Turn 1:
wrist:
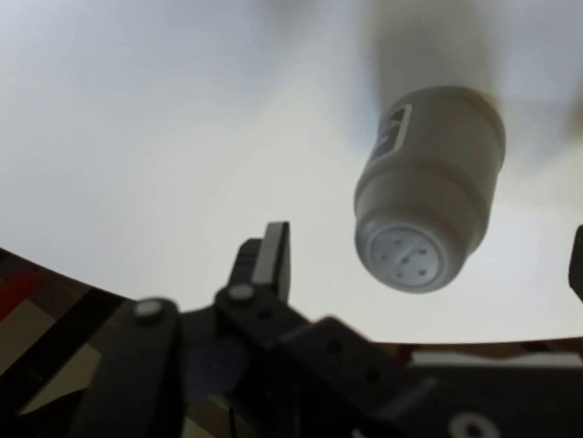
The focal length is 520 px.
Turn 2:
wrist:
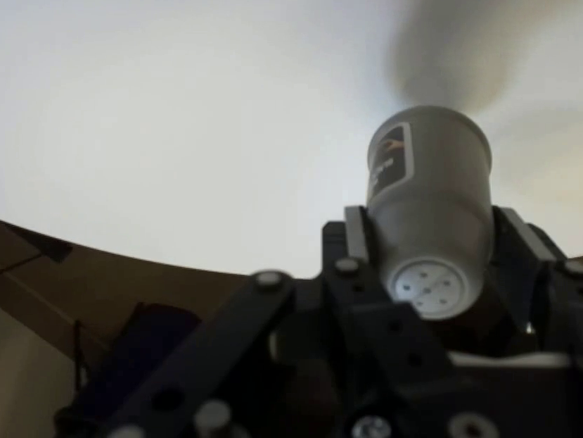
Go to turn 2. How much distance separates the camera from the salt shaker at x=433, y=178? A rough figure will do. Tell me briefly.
It's 15 cm away.
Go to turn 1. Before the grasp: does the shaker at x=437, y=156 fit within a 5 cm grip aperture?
Yes.
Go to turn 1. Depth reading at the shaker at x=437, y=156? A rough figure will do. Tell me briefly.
Around 15 cm.
